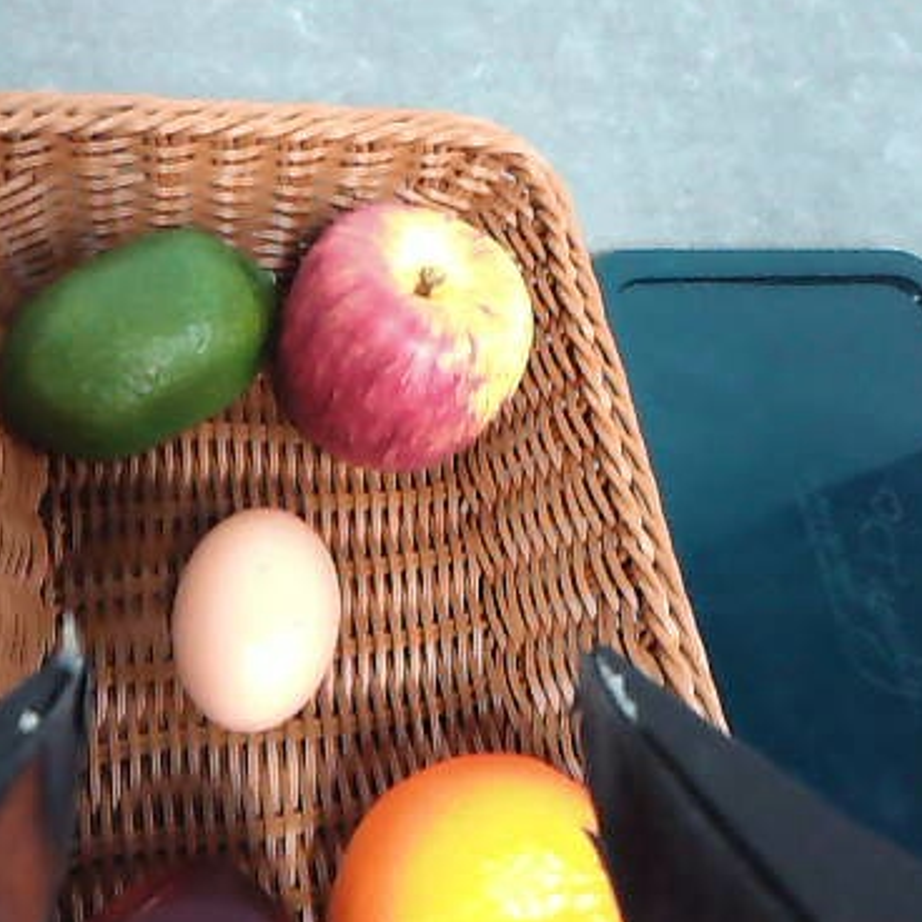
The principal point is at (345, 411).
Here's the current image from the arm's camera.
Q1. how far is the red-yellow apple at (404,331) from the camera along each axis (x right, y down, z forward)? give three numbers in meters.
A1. (0.015, -0.021, 0.296)

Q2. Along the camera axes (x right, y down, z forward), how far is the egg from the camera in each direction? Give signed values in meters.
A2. (-0.022, 0.045, 0.288)

